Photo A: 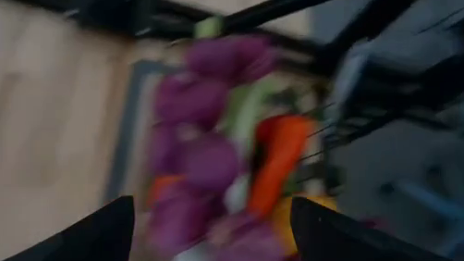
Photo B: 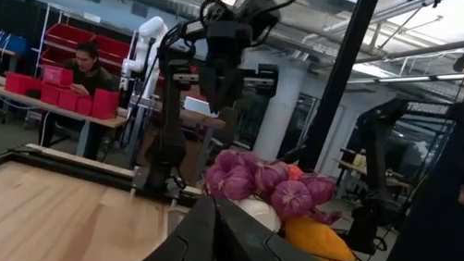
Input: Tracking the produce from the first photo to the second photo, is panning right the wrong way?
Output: no
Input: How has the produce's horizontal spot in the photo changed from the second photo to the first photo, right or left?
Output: left
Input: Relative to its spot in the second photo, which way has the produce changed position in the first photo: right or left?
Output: left
